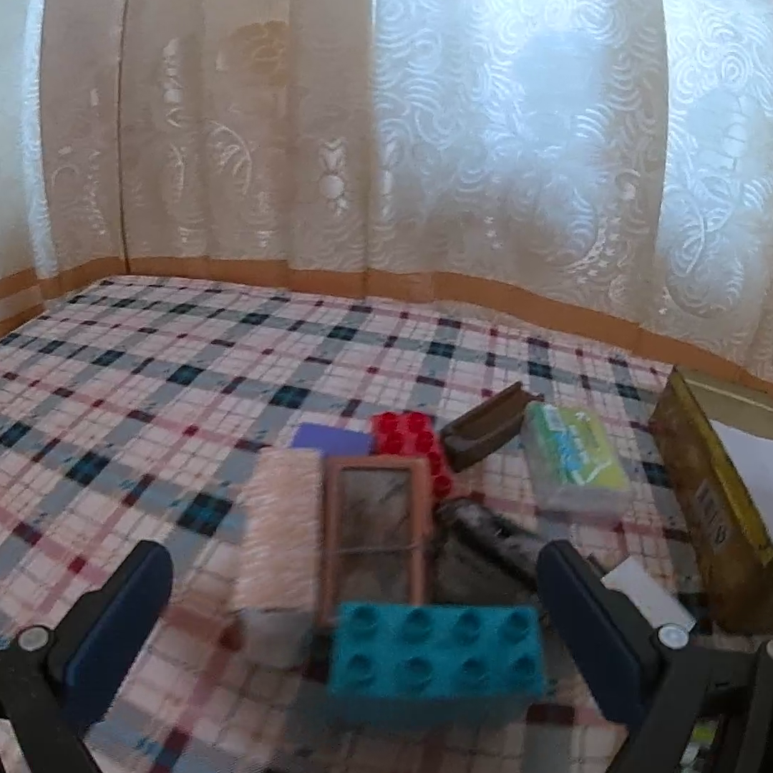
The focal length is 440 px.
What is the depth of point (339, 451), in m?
0.21
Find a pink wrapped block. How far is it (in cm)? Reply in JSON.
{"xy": [280, 539], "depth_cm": 14.0}
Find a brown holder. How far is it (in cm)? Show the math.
Pixel: (484, 428)
Opposite edges: (476, 406), (502, 447)
Size in pixels = sqrt((502 - 476)**2 + (447 - 406)**2) = 49 px
Physical size ~ 2.9 cm
Distance from the camera = focal length * physical size / size in pixels = 440 * 2.9 / 49 = 26.0 cm
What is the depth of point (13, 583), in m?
0.15
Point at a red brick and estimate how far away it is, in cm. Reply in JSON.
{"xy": [410, 439], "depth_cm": 22.3}
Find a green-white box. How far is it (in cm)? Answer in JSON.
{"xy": [577, 464], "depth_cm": 20.3}
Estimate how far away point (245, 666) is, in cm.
13.9
